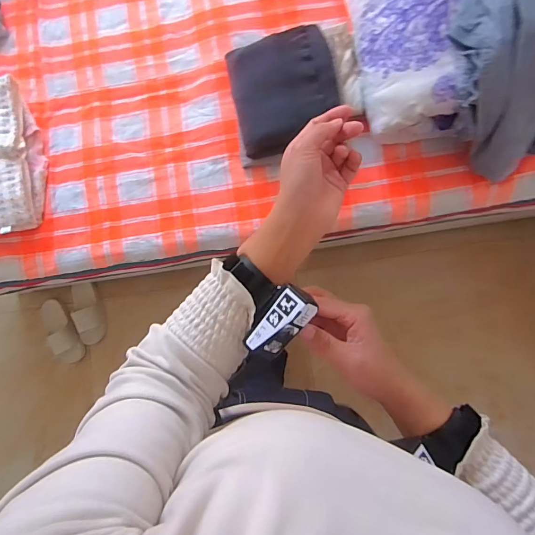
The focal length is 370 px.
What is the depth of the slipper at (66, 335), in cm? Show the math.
Edges: (44, 302), (76, 363)
Real size across the line of sight ≈ 26.6 cm
Size in pixels = √((76 − 44)² + (363 − 302)²) = 69 px
Depth = focal length × real size ÷ size in pixels = 370 × 26.6 ÷ 69 = 142.6 cm
